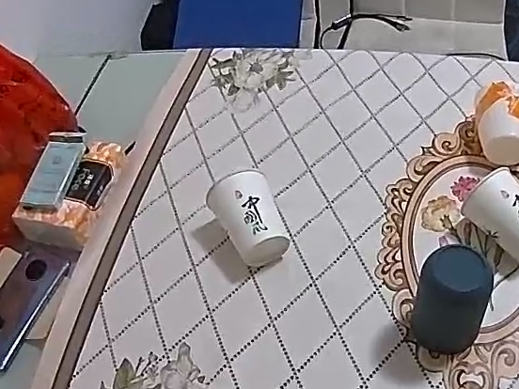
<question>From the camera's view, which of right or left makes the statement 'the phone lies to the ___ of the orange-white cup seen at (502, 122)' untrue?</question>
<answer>Right.</answer>
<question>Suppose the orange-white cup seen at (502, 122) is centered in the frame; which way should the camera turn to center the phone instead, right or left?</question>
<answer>Left.</answer>
